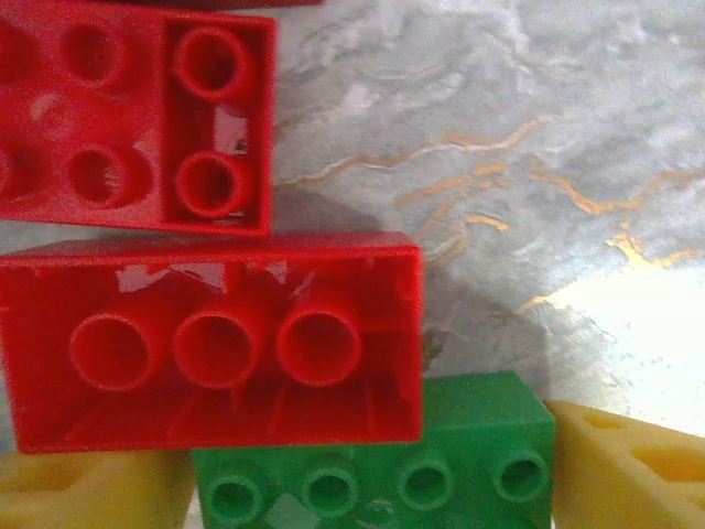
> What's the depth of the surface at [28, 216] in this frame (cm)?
The surface at [28, 216] sits about 6.5 centimetres away.
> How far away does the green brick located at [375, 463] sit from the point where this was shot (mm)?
73 millimetres or so.
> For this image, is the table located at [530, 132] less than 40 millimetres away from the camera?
No.
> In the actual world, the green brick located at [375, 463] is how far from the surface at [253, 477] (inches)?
It's about 0.8 inches.
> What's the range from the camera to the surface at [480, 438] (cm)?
About 7.3 centimetres.
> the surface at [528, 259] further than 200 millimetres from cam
No.
